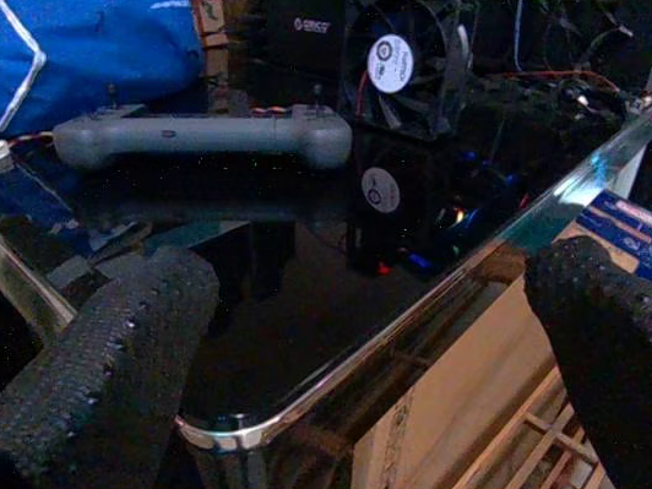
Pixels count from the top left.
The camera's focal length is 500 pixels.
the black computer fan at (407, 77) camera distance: 41 centimeters
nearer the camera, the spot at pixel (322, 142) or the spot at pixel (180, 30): the spot at pixel (322, 142)
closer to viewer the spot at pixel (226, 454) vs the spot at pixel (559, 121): the spot at pixel (226, 454)
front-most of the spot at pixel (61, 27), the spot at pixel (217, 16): the spot at pixel (61, 27)
